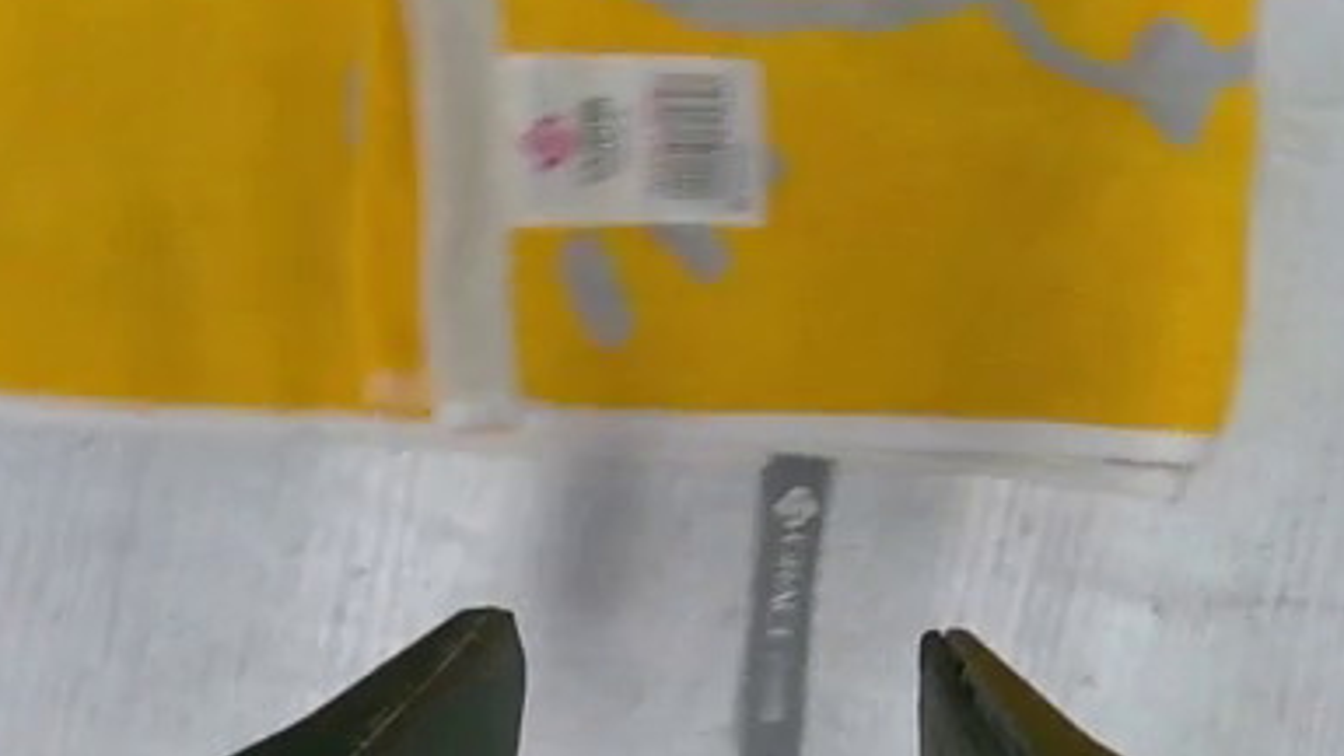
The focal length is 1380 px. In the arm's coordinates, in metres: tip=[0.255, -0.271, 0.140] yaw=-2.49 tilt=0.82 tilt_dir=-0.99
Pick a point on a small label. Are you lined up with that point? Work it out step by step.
Small label: pixel (614, 138)
Going straight down, the gripper lands at: (692, 539)
Offset right in the image ≈ -0.016 m
Offset up in the image ≈ 0.079 m
Image right, in the arm's axes = (cos(yaw), sin(yaw)) = (cos(-2.49), sin(-2.49)) = (-0.795, -0.606)
Image up, in the arm's axes = (-sin(yaw), cos(yaw)) = (0.606, -0.795)
Move = offset right * image right + offset up * image up = -0.016 * (-0.795, -0.606) + 0.079 * (0.606, -0.795) = (0.061, -0.053) m
Goal = tip + move = (0.255, -0.271) + (0.061, -0.053) = (0.316, -0.324) m
Distance to move = sqrt(0.061^2 + (-0.053)^2) = 0.081 m
Lined up (within 0.02 m)? 0.081 >= 0.02, so no
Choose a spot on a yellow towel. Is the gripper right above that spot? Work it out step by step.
Yellow towel: pixel (40, 40)
Going straight down, the gripper lands at: (692, 539)
Offset right in the image ≈ -0.123 m
Offset up in the image ≈ 0.095 m
Image right, in the arm's axes = (cos(yaw), sin(yaw)) = (cos(-2.49), sin(-2.49)) = (-0.795, -0.606)
Image up, in the arm's axes = (-sin(yaw), cos(yaw)) = (0.606, -0.795)
Move = offset right * image right + offset up * image up = -0.123 * (-0.795, -0.606) + 0.095 * (0.606, -0.795) = (0.155, -0.001) m
Goal = tip + move = (0.255, -0.271) + (0.155, -0.001) = (0.410, -0.272) m
Distance to move = sqrt(0.155^2 + (-0.001)^2) = 0.155 m
Lined up (within 0.02 m)? 0.155 >= 0.02, so no
